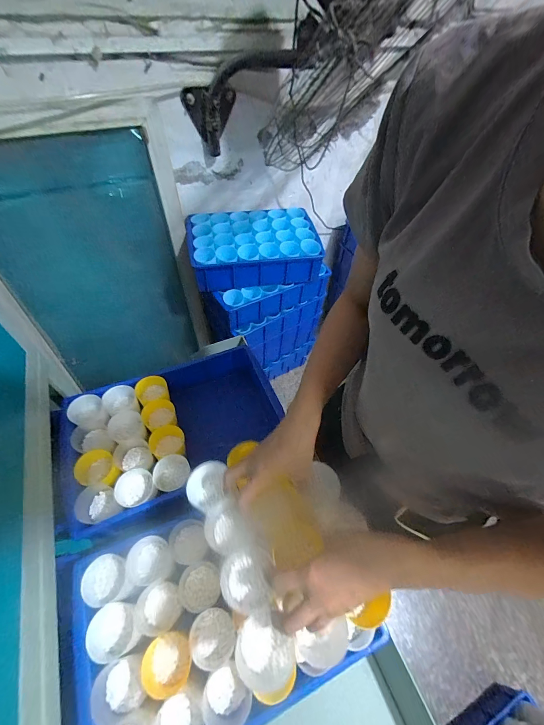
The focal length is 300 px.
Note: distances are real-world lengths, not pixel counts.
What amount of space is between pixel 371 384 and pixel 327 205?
3.587ft

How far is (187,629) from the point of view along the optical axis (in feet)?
1.467

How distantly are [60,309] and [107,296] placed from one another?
14.0 centimetres

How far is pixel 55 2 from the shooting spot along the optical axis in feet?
2.263

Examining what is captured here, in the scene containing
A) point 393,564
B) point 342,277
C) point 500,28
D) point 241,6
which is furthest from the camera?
point 342,277

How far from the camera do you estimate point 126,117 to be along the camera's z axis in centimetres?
72.8

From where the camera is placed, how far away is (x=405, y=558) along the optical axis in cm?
28.6

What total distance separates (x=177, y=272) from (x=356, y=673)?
1.175m

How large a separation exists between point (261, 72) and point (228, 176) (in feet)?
0.855

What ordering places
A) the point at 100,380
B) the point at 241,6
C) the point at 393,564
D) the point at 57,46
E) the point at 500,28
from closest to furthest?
1. the point at 500,28
2. the point at 393,564
3. the point at 57,46
4. the point at 241,6
5. the point at 100,380

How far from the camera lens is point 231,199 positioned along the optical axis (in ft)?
3.309

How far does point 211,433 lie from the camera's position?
2.297ft

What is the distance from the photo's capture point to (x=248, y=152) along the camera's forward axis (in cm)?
94.0

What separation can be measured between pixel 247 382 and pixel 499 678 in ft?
3.968

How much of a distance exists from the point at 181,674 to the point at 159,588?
4.24 inches

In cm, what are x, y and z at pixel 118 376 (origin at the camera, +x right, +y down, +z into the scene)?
(-58.2, 5.3, 114.9)

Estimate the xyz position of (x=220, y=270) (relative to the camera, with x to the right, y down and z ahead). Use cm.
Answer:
(-14.8, -26.4, 87.1)

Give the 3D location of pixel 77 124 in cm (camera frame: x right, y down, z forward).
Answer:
(-45.8, -56.2, 71.5)

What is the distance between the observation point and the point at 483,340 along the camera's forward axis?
19.9cm

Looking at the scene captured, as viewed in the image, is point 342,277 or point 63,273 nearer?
point 63,273

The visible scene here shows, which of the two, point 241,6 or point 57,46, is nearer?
point 57,46

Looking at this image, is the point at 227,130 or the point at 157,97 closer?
the point at 157,97

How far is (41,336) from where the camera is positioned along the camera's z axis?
965 mm
